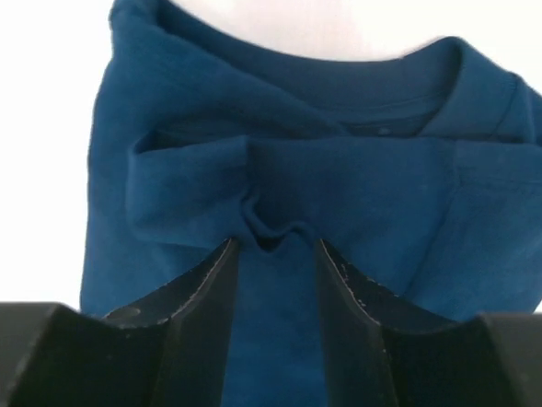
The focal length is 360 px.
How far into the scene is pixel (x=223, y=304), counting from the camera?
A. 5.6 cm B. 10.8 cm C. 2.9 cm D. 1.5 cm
B
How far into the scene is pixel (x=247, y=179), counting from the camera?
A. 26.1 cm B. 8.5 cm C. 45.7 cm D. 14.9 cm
D
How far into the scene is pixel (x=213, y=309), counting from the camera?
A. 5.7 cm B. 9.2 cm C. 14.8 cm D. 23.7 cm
B
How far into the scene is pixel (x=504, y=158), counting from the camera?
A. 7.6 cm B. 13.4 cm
B
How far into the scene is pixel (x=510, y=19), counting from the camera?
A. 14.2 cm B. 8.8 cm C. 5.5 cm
A
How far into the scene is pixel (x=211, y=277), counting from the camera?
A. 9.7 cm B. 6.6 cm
A
